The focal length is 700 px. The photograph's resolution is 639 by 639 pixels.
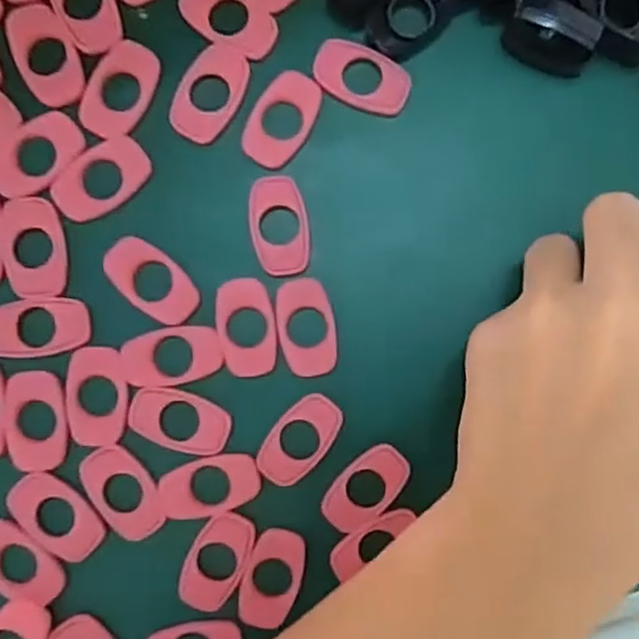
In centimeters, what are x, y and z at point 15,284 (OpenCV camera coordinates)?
(-9.5, -1.0, 24.1)

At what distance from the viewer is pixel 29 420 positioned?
0.802ft

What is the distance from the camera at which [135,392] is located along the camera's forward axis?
0.791ft

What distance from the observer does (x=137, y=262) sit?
0.241 m

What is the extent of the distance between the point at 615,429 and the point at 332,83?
0.480 ft

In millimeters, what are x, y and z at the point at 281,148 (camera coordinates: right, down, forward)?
(-12, -57, 240)

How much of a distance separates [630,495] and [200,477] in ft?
0.453

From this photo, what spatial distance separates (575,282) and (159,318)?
132 millimetres

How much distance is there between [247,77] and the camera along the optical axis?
0.243 m

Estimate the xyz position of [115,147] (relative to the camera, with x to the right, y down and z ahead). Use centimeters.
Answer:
(-6.5, -5.6, 24.3)

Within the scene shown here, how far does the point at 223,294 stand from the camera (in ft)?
0.786

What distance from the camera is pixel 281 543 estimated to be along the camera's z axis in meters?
0.239

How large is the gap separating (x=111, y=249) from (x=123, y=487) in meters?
0.078

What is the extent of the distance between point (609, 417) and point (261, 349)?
11.8cm

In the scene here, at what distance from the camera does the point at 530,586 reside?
0.163 meters

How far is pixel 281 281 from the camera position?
237 mm

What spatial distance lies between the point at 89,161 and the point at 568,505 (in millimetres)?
184

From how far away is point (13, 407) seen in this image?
243mm
